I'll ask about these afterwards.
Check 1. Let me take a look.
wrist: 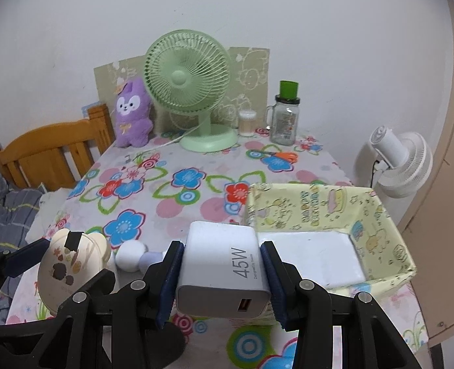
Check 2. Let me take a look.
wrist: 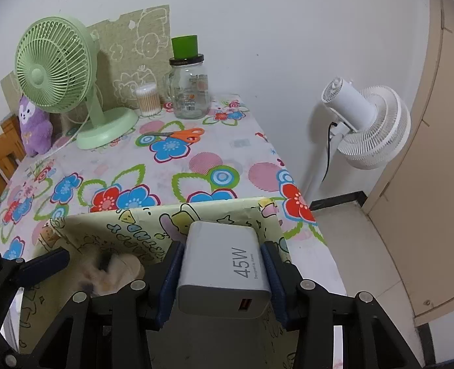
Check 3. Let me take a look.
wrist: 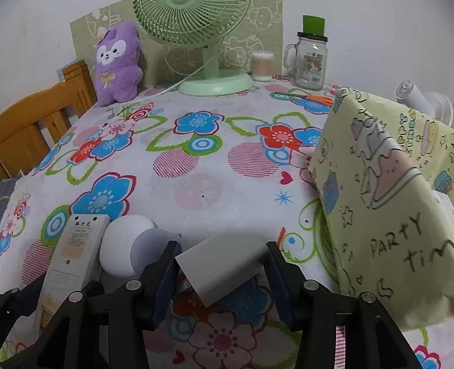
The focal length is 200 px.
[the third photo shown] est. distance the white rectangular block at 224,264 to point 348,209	84 millimetres
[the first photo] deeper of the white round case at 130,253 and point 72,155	point 72,155
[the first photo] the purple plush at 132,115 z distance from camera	538 millimetres
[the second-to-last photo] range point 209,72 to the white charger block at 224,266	525 millimetres
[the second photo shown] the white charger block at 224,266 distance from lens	94 millimetres
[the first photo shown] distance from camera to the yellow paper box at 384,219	208 millimetres
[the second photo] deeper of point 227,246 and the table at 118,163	the table at 118,163
